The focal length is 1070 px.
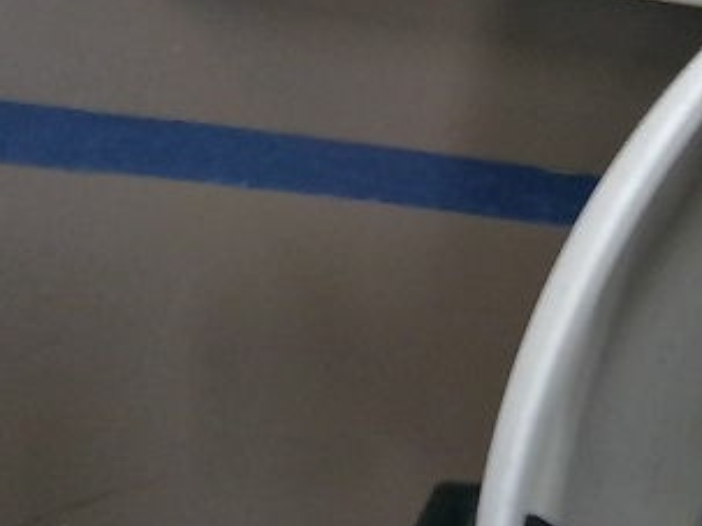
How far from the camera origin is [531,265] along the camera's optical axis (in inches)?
7.63

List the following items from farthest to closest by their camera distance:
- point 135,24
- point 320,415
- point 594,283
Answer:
point 320,415
point 135,24
point 594,283

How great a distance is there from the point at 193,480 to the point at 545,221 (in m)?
0.08

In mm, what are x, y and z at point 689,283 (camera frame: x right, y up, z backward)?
(53, -3, -166)

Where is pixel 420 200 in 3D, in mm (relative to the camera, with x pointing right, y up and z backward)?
(12, 11, -187)

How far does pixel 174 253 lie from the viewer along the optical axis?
0.18m

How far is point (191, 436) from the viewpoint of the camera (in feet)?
0.62

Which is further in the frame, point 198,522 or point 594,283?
point 198,522

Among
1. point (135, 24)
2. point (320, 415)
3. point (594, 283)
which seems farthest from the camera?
point (320, 415)

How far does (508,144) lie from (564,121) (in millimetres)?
11

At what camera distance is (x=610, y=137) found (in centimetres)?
19.1

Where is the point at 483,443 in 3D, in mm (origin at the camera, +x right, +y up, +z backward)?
(24, -33, -201)

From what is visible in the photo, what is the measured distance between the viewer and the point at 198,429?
19.0 centimetres

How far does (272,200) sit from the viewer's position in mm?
182

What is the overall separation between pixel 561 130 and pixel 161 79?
0.07 metres

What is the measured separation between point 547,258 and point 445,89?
0.04 meters

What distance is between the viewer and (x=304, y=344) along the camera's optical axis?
0.621 ft

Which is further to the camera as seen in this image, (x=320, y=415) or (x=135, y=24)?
(x=320, y=415)

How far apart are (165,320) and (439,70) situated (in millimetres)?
63

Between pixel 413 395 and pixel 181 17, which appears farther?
pixel 413 395

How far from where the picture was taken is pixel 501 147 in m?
0.19

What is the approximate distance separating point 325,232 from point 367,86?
0.03 meters

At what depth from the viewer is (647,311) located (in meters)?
0.16
